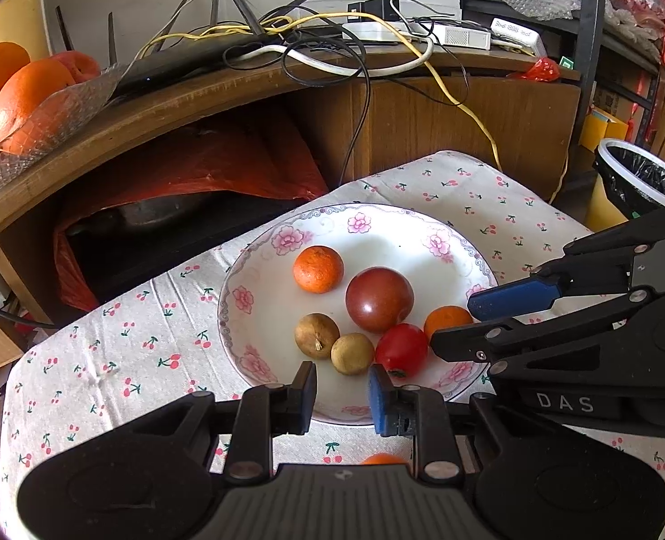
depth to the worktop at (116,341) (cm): 21.7
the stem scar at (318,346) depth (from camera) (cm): 18.9
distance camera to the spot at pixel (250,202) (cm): 37.8
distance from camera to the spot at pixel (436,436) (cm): 7.2
